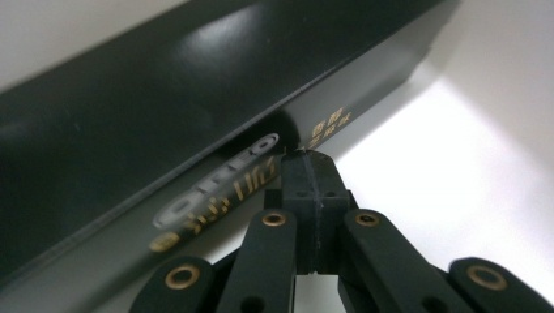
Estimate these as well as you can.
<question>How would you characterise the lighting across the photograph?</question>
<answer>The lighting is uneven, with a bright, washed-out area on the right and darker shadows elsewhere.</answer>
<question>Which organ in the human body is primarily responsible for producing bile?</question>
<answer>The liver</answer>
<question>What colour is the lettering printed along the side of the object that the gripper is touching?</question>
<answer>Gold</answer>
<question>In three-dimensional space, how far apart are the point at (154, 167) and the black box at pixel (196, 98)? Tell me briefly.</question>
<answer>Close to 28 millimeters.</answer>
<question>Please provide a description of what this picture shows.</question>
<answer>The picture shows a dark gripper with brass-coloured fittings positioned against a long, glossy black object bearing gold and grey markings, which rests on a pale surface.</answer>
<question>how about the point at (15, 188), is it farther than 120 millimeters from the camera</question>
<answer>no</answer>
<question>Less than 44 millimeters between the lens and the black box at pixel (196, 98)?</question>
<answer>no</answer>
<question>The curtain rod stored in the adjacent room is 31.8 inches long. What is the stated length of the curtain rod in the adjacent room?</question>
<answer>The curtain rod is stated to be 31.8 inches long.</answer>
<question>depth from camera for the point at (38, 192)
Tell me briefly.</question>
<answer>That's 87 millimeters.</answer>
